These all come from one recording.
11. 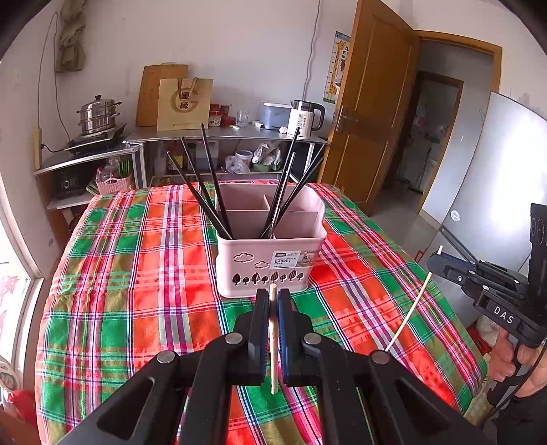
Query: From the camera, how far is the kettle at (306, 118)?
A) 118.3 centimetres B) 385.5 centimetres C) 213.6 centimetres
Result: A) 118.3 centimetres
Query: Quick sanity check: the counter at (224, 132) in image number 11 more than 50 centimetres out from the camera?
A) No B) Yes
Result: B) Yes
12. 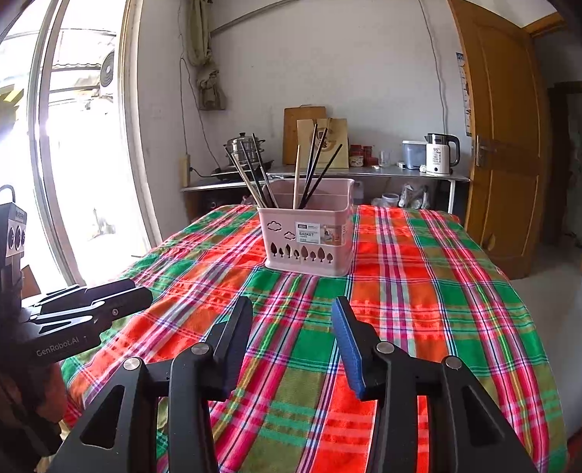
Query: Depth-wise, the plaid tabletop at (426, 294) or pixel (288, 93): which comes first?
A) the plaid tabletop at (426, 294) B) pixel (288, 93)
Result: A) the plaid tabletop at (426, 294)
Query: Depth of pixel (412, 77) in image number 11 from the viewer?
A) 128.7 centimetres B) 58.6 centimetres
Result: A) 128.7 centimetres
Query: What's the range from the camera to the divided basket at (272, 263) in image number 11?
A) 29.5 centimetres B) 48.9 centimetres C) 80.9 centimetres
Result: A) 29.5 centimetres
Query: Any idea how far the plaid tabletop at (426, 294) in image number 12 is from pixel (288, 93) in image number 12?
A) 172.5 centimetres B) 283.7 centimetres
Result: A) 172.5 centimetres
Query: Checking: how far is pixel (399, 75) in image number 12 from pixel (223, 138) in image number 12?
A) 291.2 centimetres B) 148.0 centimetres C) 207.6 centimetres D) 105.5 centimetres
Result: B) 148.0 centimetres
